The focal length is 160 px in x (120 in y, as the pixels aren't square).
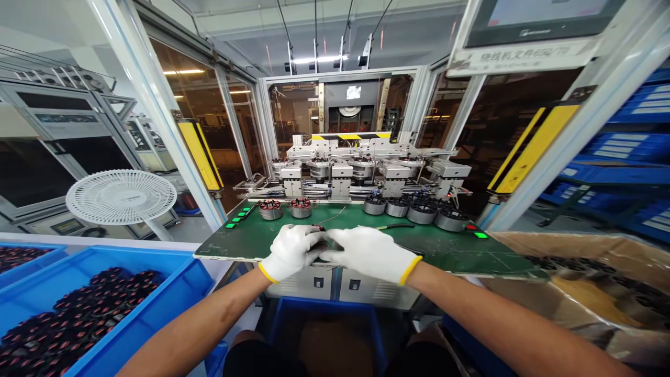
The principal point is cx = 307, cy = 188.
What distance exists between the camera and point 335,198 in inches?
22.12

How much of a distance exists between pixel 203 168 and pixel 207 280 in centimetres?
42.9

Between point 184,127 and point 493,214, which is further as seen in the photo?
point 493,214

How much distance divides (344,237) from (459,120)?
32.98 inches

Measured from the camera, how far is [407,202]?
488mm

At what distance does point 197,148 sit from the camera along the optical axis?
0.436 m

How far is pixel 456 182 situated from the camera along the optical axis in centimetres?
46.7

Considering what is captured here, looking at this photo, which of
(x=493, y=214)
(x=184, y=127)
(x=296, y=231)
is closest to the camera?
(x=296, y=231)

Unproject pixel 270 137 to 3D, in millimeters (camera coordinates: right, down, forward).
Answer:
(-258, -468, 1139)

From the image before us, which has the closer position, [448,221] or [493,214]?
[448,221]

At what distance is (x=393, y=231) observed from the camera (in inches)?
17.11

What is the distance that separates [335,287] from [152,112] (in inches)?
42.67

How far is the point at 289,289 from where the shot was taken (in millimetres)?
858

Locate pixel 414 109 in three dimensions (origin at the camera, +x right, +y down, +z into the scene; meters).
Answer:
(0.615, -0.602, 0.941)

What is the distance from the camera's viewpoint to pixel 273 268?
0.298m

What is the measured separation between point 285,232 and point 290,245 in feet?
0.137

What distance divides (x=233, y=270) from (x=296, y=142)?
697mm

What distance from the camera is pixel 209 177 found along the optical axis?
49.6 cm

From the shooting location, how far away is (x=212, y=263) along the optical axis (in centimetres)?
55.7

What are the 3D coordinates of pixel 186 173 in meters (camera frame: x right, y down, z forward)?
(-0.364, -0.059, 0.492)

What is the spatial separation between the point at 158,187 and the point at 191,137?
42.8 centimetres

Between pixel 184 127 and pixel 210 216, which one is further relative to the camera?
pixel 210 216

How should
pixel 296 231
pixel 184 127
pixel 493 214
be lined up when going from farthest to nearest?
pixel 493 214 > pixel 184 127 > pixel 296 231
